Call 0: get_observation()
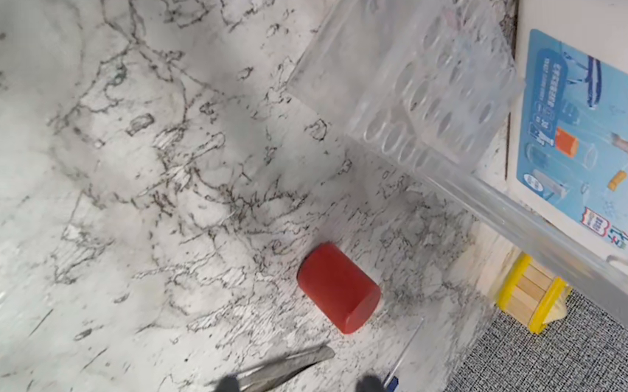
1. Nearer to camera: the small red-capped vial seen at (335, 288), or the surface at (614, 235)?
small red-capped vial seen at (335, 288)
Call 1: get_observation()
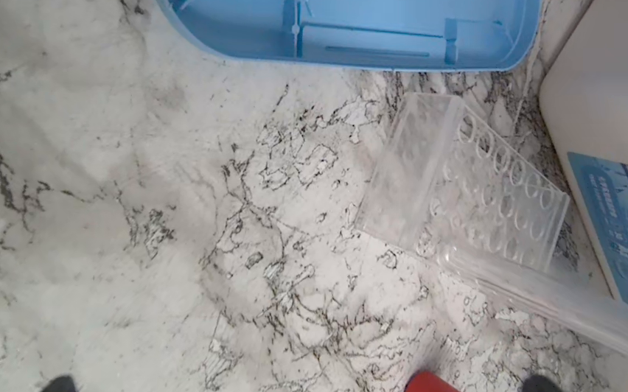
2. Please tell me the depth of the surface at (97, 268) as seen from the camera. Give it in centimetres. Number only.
18.8
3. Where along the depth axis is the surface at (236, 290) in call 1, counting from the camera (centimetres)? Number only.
22.8
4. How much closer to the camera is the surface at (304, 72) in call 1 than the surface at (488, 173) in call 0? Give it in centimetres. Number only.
21.1
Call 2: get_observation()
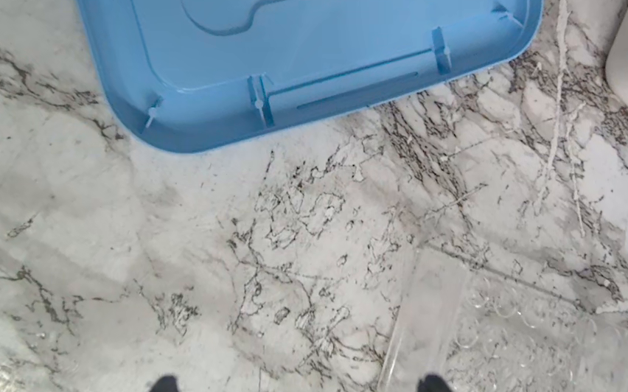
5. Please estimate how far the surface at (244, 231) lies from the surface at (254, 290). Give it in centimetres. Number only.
2.8
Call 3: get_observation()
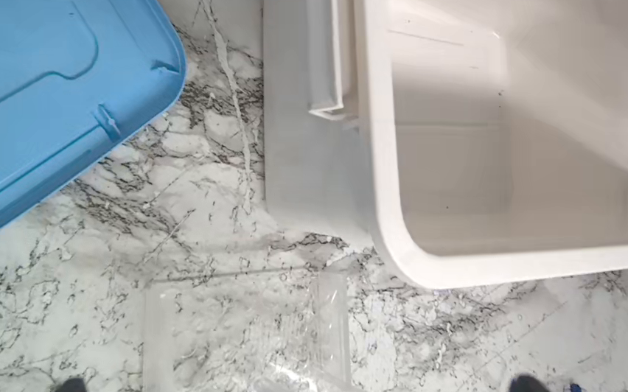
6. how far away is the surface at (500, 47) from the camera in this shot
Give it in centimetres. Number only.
50.8
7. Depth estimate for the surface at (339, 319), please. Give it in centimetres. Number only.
38.0
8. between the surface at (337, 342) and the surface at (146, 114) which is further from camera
surface at (337, 342)
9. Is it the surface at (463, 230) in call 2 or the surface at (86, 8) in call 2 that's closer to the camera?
surface at (86, 8) in call 2
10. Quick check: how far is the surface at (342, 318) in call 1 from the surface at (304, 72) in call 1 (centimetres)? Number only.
12.4
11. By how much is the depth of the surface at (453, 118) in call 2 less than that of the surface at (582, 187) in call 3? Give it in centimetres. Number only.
17.2
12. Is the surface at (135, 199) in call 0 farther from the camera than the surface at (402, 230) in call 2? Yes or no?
No.
